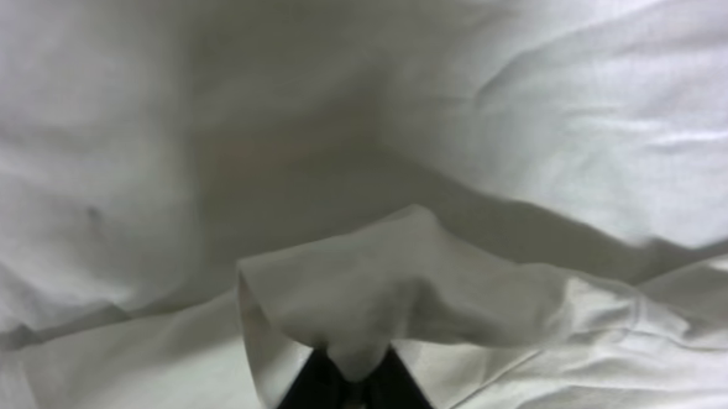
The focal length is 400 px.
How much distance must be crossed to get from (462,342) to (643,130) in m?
0.076

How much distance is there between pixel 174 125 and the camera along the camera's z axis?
0.368 ft

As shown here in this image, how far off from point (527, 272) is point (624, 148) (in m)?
0.042

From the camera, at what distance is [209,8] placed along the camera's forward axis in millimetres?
106

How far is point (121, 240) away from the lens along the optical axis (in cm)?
11.7

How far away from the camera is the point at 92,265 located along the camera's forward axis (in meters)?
0.118

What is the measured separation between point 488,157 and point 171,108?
0.294 ft

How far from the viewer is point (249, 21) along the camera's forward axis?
10.6 centimetres

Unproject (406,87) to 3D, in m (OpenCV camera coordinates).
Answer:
(0.011, -0.031, 0.108)

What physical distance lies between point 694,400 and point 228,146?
0.155m

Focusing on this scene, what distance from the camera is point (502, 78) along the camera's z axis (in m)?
0.107

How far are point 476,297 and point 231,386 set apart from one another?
8.1 centimetres

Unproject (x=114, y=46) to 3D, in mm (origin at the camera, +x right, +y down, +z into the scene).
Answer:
(-69, -44, 109)

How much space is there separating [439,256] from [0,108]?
5.29 inches

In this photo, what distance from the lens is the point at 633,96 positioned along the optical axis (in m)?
0.107

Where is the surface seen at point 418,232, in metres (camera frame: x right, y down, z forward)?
(0.015, 0.008, 0.114)

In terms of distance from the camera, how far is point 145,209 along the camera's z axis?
115mm

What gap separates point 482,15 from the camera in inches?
4.10
